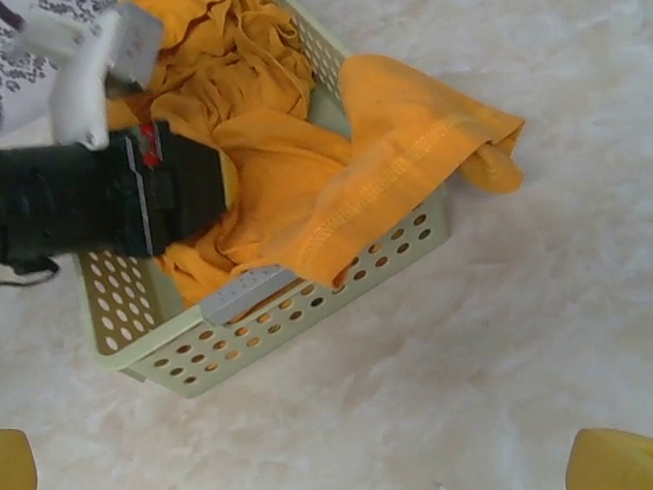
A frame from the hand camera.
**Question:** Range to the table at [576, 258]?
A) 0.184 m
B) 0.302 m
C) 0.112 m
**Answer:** B)

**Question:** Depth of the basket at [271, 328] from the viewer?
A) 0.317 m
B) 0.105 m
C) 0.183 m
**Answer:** A)

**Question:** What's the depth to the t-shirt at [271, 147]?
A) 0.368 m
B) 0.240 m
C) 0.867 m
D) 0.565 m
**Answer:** A)

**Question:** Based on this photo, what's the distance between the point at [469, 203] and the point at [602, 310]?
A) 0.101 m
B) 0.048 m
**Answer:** A)

